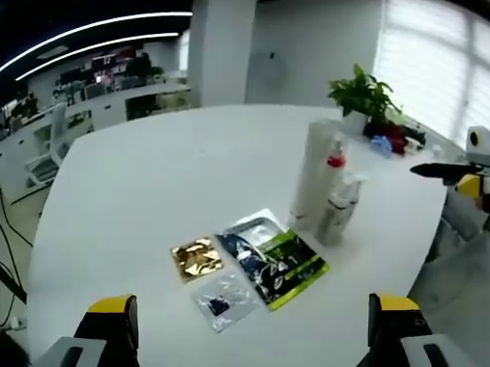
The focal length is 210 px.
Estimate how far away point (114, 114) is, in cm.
165.1
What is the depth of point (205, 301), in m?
0.237
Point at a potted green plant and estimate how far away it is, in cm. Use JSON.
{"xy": [360, 97], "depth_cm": 78.4}
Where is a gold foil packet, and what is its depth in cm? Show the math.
Location: (198, 259)
Opposite edges: (177, 266), (217, 250)
Apparent span = sqrt((217 - 177)^2 + (266 - 250)^2) = 43 px
Actual span: about 6.4 cm
Depth = focal length * actual span / apparent span = 210 * 6.4 / 43 = 31.3 cm
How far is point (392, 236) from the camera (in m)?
0.352
